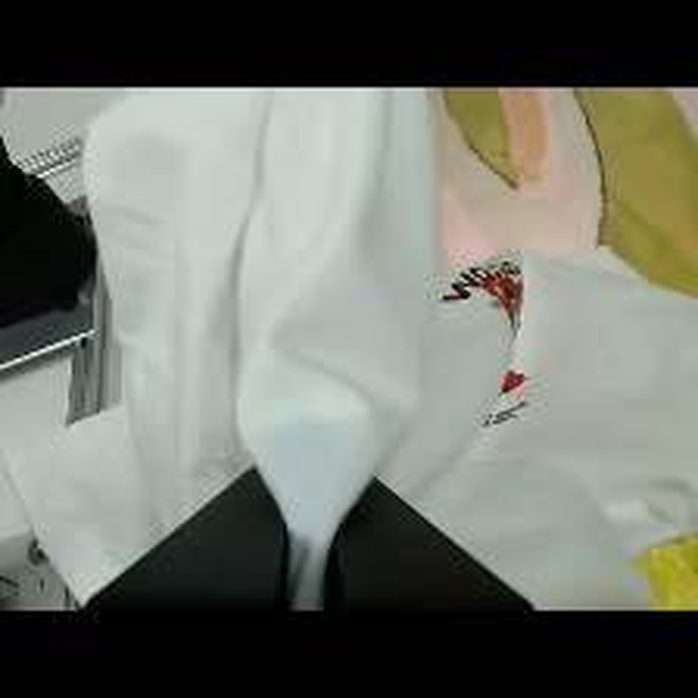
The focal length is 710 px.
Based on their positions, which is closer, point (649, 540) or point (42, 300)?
point (649, 540)

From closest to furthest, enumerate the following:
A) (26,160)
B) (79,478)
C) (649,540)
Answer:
(649,540)
(79,478)
(26,160)

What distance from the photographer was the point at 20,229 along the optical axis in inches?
22.50

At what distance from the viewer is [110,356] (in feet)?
1.873

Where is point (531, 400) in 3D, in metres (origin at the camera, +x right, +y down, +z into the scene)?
(0.128, 0.007, 0.401)

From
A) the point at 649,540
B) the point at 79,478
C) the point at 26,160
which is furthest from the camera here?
the point at 26,160

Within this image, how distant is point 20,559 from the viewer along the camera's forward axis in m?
0.487

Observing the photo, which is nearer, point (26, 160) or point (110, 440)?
point (110, 440)

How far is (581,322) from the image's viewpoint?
40.2 cm

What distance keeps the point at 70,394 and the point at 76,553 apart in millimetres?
150

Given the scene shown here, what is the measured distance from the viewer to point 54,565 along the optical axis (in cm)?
46.4

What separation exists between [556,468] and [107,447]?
0.955 ft

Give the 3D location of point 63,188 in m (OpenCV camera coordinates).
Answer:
(-0.254, -0.211, 0.758)

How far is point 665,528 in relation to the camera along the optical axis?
34.5cm

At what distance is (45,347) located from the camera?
594mm

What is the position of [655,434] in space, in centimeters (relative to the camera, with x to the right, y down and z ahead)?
(18.3, 2.4, 37.1)

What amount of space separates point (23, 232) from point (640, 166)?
0.459 m

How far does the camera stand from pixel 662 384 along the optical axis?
37.9 centimetres

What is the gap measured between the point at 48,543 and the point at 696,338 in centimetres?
40.9

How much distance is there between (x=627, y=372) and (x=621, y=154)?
7.33 inches

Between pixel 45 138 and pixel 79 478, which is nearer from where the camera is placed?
pixel 79 478

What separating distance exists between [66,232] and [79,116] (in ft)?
0.968

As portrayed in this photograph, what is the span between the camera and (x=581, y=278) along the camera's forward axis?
16.26 inches
